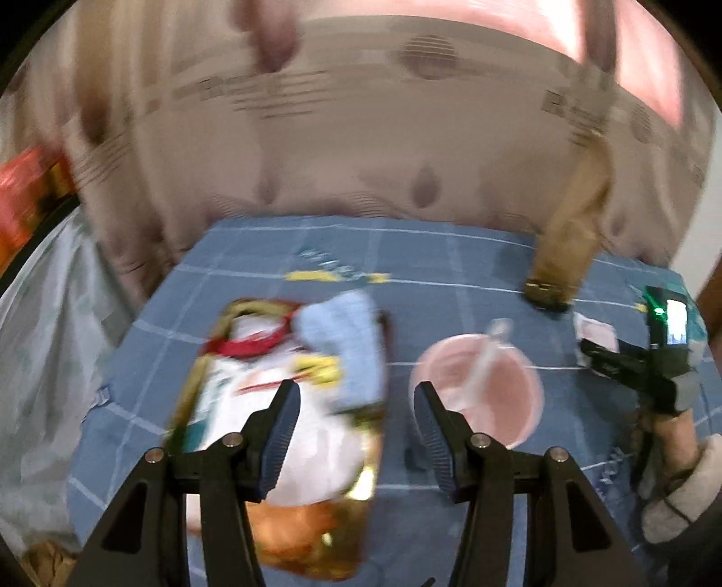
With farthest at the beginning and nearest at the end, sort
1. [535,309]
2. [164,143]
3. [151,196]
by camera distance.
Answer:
[151,196]
[164,143]
[535,309]

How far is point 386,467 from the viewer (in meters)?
0.210

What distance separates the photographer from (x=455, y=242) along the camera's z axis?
0.423 metres

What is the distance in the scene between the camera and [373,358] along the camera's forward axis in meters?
0.222

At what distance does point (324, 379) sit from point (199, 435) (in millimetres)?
126

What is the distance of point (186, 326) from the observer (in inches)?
12.72

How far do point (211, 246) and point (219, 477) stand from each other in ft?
1.542

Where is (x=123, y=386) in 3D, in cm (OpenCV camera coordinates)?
(-29.7, 9.6, 25.2)

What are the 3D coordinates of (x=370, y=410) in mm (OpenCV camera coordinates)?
(11, 75, 200)

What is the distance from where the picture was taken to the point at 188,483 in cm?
6.0

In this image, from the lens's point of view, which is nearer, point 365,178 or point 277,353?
point 277,353

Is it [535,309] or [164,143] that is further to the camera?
[164,143]

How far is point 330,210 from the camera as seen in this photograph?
48.7 cm

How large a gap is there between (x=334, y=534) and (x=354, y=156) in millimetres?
492

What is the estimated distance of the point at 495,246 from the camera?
41.7 cm

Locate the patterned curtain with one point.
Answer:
(361, 149)

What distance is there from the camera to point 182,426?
197mm

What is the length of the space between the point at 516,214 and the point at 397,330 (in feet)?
1.123

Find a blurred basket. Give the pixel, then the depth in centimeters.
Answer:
(519, 391), 18.6 centimeters
